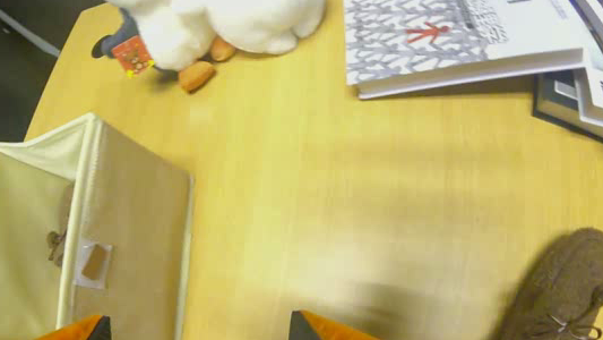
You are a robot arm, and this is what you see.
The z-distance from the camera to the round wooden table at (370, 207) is 35 cm.
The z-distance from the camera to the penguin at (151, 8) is 35 cm.
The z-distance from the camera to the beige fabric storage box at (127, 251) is 28 cm.
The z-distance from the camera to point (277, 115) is 41 cm.
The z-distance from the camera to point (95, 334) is 11 cm.
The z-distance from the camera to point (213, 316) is 35 cm.
